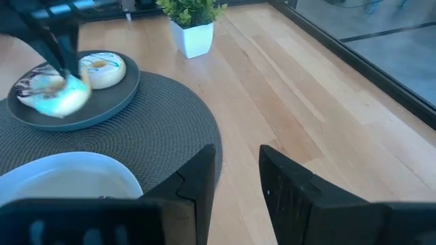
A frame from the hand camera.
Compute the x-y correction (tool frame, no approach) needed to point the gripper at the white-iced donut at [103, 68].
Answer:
left 205 millimetres; up 12 millimetres
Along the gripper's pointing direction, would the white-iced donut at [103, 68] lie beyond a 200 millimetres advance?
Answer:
yes
